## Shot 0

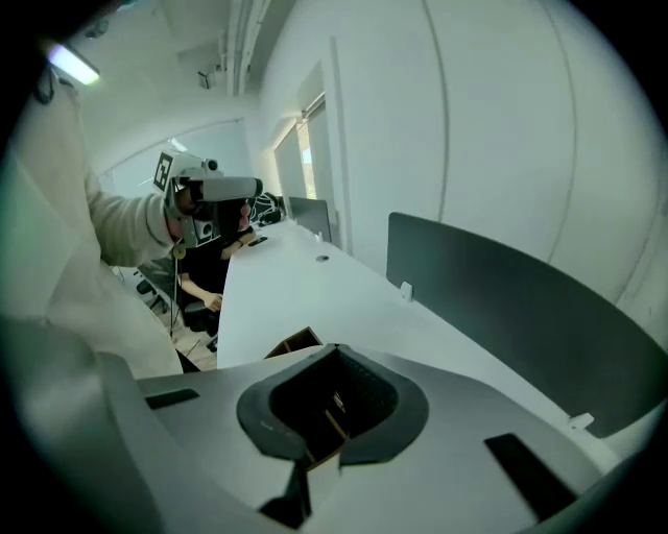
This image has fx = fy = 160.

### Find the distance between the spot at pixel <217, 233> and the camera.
Depth: 9.5 inches.

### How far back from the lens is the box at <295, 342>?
It's 10.8 inches away.

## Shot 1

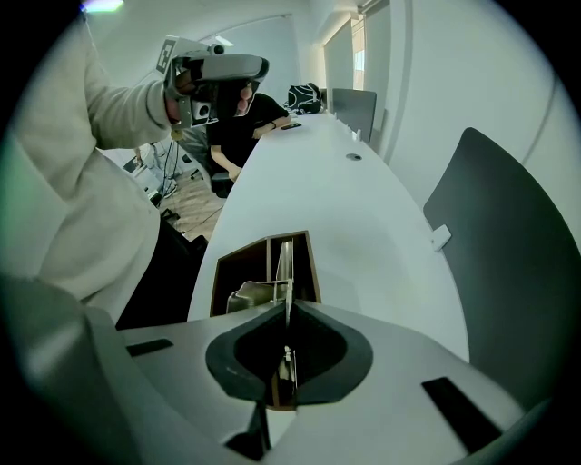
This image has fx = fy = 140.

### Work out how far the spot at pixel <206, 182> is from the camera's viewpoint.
It's about 38.8 inches away.

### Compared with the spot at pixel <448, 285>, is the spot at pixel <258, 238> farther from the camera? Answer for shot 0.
yes

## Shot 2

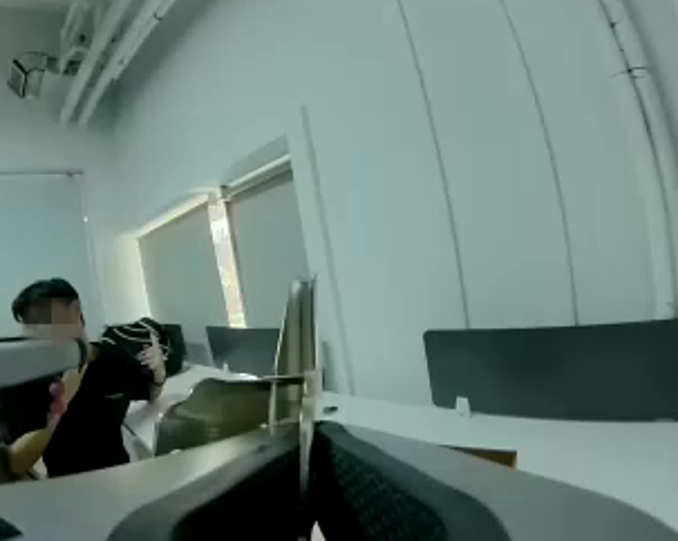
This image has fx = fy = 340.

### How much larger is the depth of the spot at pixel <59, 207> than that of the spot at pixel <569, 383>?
60.2 inches more distance.

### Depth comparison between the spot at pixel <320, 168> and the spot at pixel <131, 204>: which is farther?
The spot at pixel <131, 204> is more distant.

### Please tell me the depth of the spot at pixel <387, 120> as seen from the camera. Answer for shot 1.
16.7 inches or so.

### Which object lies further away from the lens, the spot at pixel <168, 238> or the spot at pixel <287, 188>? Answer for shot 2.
The spot at pixel <168, 238> sits farther back.

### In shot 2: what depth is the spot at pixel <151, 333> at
The spot at pixel <151, 333> sits about 77.1 inches away.

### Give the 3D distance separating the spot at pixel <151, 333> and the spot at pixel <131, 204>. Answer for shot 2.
It comes to 45.6 inches.

